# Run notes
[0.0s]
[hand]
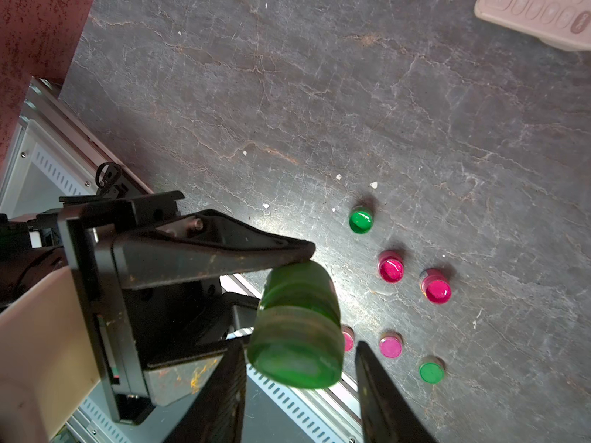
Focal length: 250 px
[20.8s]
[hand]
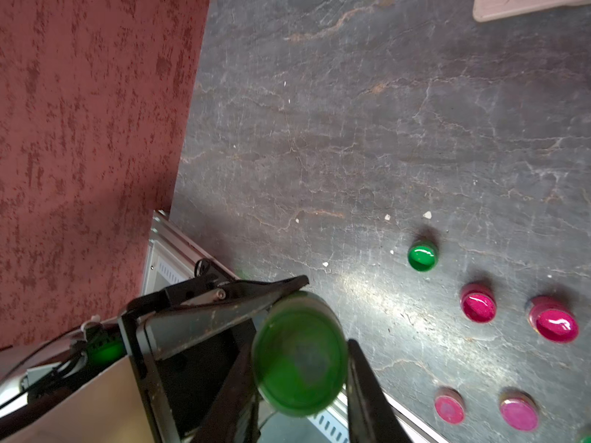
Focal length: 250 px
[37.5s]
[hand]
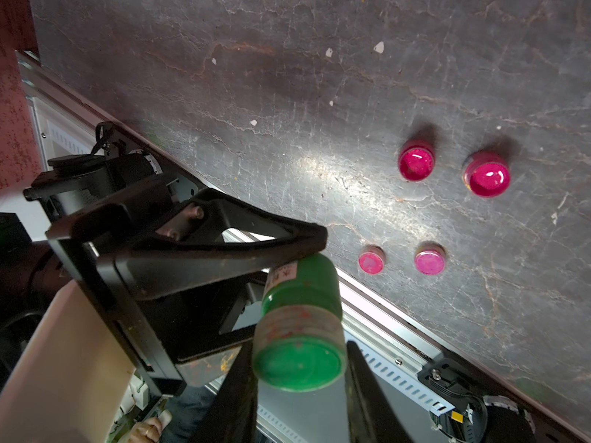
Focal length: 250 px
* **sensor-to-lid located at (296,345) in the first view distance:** 3.3 inches
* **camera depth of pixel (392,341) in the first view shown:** 13.9 inches
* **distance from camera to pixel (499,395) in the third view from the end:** 13.3 inches
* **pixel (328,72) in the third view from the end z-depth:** 12.7 inches
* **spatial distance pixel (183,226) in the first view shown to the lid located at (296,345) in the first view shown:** 3.4 inches
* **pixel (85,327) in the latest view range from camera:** 4.2 inches
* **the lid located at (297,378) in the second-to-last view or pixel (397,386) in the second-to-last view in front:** the lid located at (297,378) in the second-to-last view
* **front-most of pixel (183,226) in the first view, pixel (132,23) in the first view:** pixel (183,226) in the first view
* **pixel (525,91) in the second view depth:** 9.8 inches
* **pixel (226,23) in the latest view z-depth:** 10.8 inches
